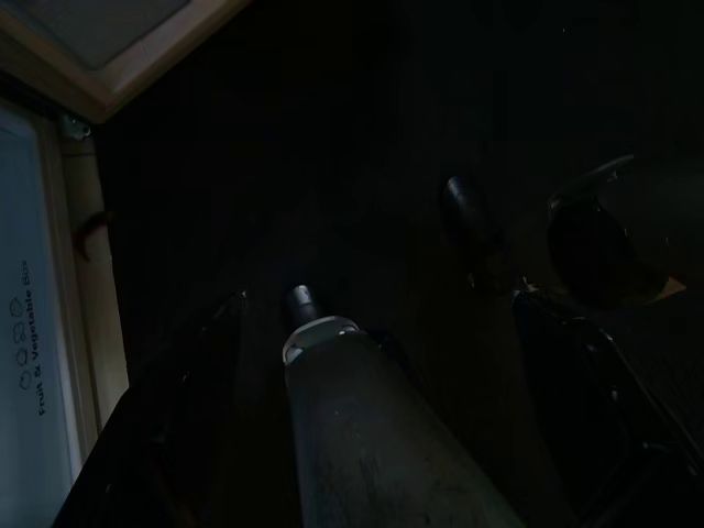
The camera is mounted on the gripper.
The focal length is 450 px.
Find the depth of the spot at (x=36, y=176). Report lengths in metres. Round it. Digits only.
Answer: 0.51
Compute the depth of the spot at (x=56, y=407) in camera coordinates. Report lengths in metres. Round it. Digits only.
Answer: 0.48
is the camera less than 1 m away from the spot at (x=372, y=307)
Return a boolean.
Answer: true
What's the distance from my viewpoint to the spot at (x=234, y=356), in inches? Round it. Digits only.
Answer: 4
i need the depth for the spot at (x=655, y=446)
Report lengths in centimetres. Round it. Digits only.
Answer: 6
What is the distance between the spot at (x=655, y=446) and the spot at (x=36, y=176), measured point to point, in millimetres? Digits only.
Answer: 621
